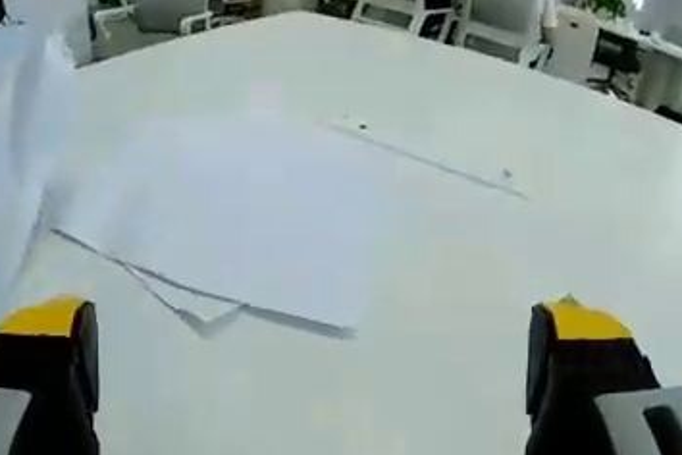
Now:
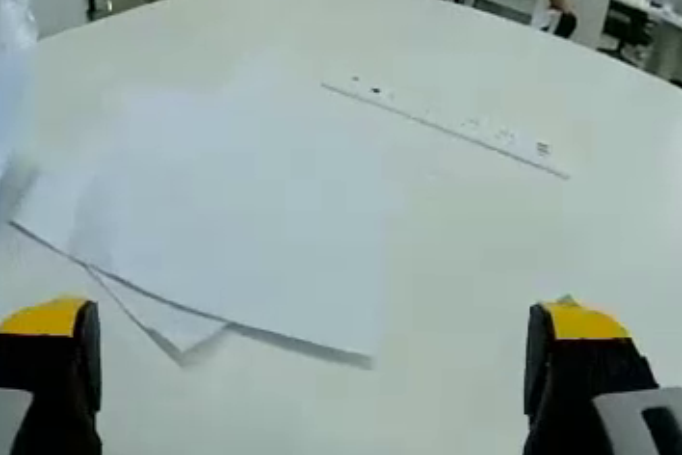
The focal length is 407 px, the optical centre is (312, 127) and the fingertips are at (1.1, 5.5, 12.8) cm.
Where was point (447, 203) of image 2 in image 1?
[429, 221]
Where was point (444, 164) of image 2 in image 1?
[427, 189]
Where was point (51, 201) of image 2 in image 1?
[88, 209]
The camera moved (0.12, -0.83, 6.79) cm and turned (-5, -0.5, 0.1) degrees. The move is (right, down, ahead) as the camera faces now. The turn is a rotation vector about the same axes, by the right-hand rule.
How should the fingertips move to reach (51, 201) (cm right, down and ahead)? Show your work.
Match in image 1: (88, 209)
Lens distortion: too large to triangulate
Depth by eye ≈ 26.7 cm
Right of the camera ≈ -20.5 cm
Down from the camera ≈ 5.8 cm
Offset = (right, down, depth) − fingertips = (-20.5, 5.8, 26.7) − (1.1, 5.5, 12.8) = (-21.6, 0.3, 13.9) cm
Between the fingers? no
